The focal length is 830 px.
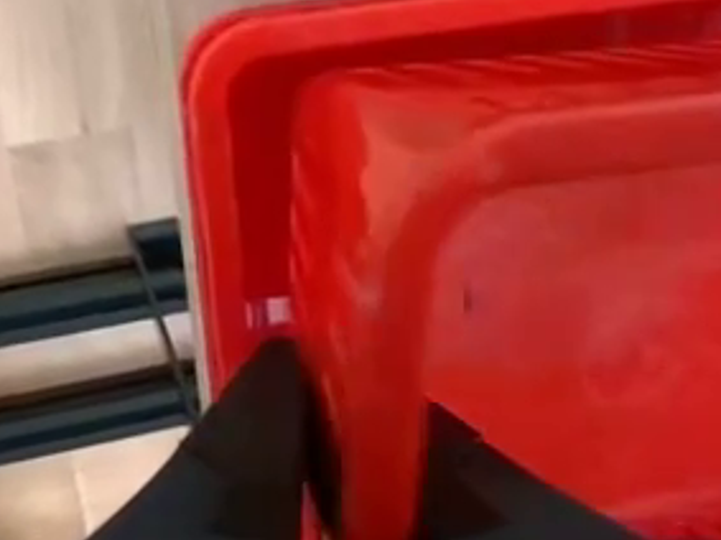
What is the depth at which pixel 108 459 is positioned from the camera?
1.223ft

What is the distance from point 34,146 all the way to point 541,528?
28.6cm

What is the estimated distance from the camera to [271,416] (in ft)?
0.276

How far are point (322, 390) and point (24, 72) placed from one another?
0.253 m

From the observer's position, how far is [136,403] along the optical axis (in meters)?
0.351

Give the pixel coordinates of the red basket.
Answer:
[676,250]

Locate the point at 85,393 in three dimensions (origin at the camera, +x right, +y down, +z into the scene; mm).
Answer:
(-120, 54, 347)

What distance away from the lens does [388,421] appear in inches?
2.92

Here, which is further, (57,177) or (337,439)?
(57,177)

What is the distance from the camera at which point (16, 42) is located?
28.6 cm

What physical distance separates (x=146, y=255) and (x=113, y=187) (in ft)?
0.103

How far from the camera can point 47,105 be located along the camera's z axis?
0.985 feet

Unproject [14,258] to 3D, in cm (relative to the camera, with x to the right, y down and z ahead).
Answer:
(-14.2, -0.5, 32.1)

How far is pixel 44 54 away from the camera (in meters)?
0.292

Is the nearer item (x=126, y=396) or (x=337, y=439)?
(x=337, y=439)

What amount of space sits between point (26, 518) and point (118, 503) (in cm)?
4.4

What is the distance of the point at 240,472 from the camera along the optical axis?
0.071 m
